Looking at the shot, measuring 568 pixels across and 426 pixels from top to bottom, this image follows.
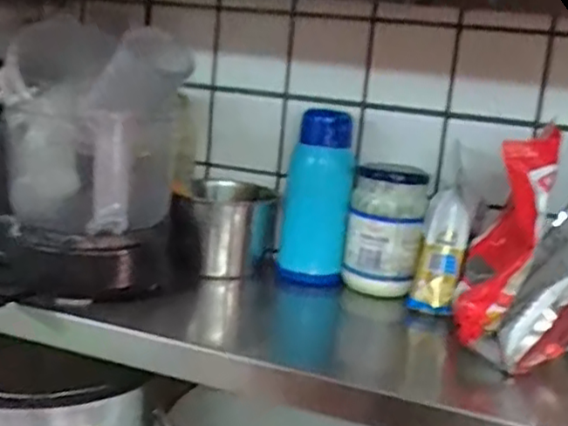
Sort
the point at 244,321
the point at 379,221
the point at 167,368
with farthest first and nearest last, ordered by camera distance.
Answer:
the point at 244,321 > the point at 379,221 > the point at 167,368

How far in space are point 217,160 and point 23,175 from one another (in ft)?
0.98

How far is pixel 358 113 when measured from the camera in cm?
80.7

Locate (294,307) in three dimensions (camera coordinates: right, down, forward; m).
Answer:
(0.013, 0.114, 0.800)

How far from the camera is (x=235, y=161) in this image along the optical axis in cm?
88.8

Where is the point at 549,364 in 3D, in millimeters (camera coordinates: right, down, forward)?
(252, 144, 618)

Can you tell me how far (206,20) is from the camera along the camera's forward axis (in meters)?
0.81

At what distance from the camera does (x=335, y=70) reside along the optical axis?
0.82 m

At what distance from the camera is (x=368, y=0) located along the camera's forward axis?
0.76 metres

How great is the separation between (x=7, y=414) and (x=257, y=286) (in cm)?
30.1

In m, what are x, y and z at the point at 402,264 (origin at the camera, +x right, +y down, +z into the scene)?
(0.133, 0.057, 0.737)

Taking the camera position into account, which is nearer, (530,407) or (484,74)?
(530,407)

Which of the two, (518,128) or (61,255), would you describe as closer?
(61,255)

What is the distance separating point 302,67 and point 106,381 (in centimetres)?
42.9

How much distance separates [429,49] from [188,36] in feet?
0.99

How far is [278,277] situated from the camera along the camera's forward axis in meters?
0.79

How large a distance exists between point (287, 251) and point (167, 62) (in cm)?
26.5

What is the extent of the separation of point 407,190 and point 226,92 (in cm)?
26.7

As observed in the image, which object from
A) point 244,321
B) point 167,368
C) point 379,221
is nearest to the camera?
point 167,368

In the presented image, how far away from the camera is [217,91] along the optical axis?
2.721 feet

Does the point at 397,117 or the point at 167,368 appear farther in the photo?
the point at 397,117

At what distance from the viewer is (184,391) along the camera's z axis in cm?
76.6

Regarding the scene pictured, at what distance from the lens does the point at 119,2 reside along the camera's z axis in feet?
3.21
